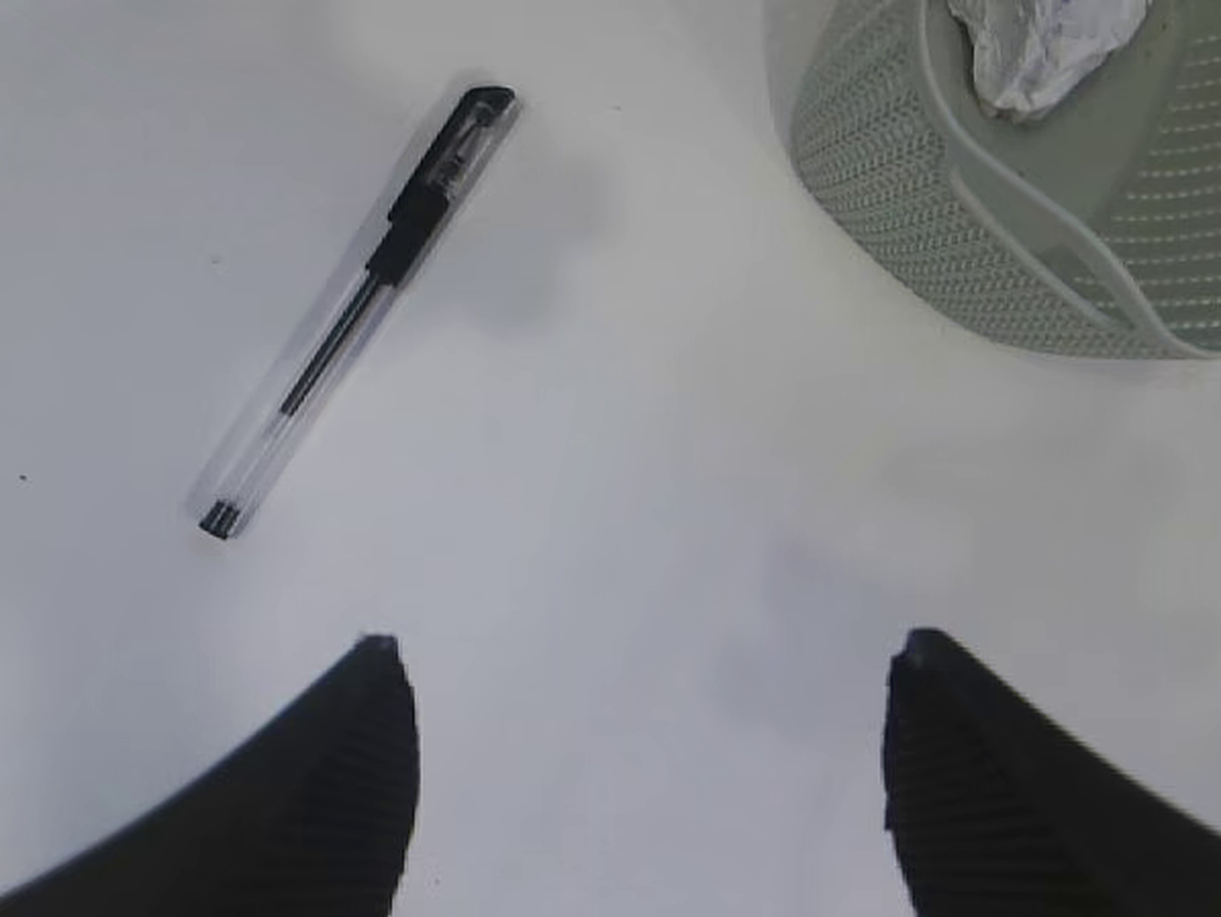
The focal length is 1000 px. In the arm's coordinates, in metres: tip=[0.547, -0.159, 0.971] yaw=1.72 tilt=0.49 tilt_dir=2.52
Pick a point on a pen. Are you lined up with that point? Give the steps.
Pen: pixel (358, 309)
Spot straight below the gripper: (419, 490)
Offset right in the picture ≈ -0.015 m
Offset up in the picture ≈ 0.052 m
Picture right, in the arm's axes = (cos(yaw), sin(yaw)) = (cos(1.72), sin(1.72)) = (-0.149, 0.989)
Picture up, in the arm's axes = (-sin(yaw), cos(yaw)) = (-0.989, -0.149)
Move = offset right × picture right + offset up × picture up = -0.015 × (-0.149, 0.989) + 0.052 × (-0.989, -0.149) = (-0.049, -0.023) m
Target = tip + move = (0.547, -0.159) + (-0.049, -0.023) = (0.498, -0.182) m
Distance to move = √((-0.049)² + (-0.023)²) = 0.054 m
Lined up (within 0.02 m)? 0.054 ≥ 0.02, so no
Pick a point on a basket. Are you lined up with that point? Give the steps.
Basket: pixel (1023, 225)
Spot straight below the gripper: (419, 490)
Offset right in the picture ≈ 0.145 m
Offset up in the picture ≈ 0.072 m
Picture right, in the arm's axes = (cos(yaw), sin(yaw)) = (cos(1.72), sin(1.72)) = (-0.149, 0.989)
Picture up, in the arm's axes = (-sin(yaw), cos(yaw)) = (-0.989, -0.149)
Move = offset right × picture right + offset up × picture up = 0.145 × (-0.149, 0.989) + 0.072 × (-0.989, -0.149) = (-0.093, 0.133) m
Target = tip + move = (0.547, -0.159) + (-0.093, 0.133) = (0.454, -0.026) m
Distance to move = √((-0.093)² + 0.133²) = 0.162 m
Lined up (within 0.02 m)? 0.162 ≥ 0.02, so no
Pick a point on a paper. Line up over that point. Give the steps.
Paper: pixel (1044, 43)
Spot straight below the gripper: (419, 490)
Offset right in the picture ≈ 0.211 m
Offset up in the picture ≈ 0.145 m
Picture right, in the arm's axes = (cos(yaw), sin(yaw)) = (cos(1.72), sin(1.72)) = (-0.149, 0.989)
Picture up, in the arm's axes = (-sin(yaw), cos(yaw)) = (-0.989, -0.149)
Move = offset right × picture right + offset up × picture up = 0.211 × (-0.149, 0.989) + 0.145 × (-0.989, -0.149) = (-0.175, 0.187) m
Target = tip + move = (0.547, -0.159) + (-0.175, 0.187) = (0.372, 0.028) m
Distance to move = √((-0.175)² + 0.187²) = 0.256 m
Already lined up (within 0.02 m)? 0.256 ≥ 0.02, so no
